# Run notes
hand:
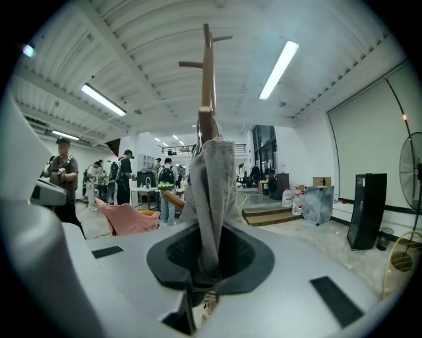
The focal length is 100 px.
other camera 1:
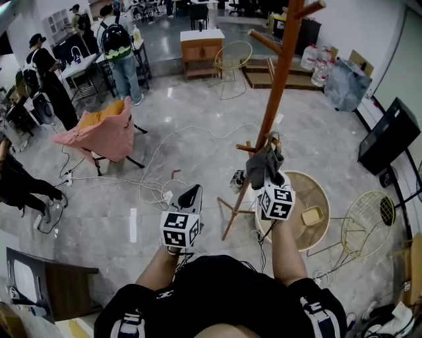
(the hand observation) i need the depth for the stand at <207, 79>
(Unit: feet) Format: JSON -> {"answer_ft": 0.6}
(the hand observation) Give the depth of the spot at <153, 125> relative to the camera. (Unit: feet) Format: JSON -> {"answer_ft": 10.2}
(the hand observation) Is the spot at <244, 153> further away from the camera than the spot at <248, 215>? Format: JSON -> {"answer": true}
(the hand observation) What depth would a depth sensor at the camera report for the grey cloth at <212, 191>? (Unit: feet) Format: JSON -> {"answer_ft": 0.3}
